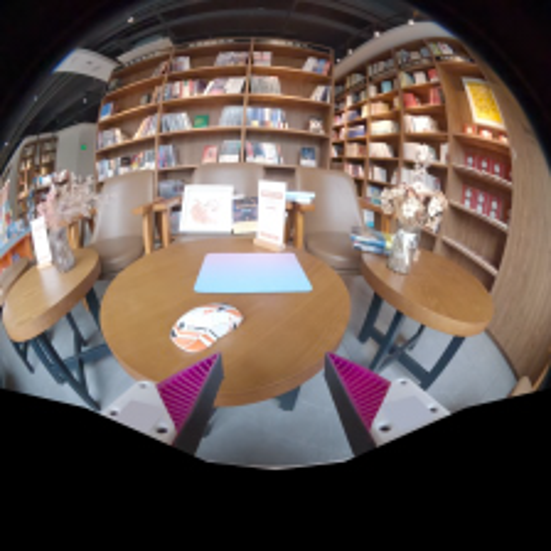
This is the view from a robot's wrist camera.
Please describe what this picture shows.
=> A gripper with two magenta-lined fingers faces a round wooden table holding a pastel blue and pink rectangular item and a patterned rounded item, with chairs, side tables with flowers and full bookshelves behind it.
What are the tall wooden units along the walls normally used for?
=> Storing and displaying books
How much distance separates the camera from the point at (402, 387)?
=> Estimated at 8.8 centimeters.
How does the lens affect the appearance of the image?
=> Strong fisheye distortion with dark edges
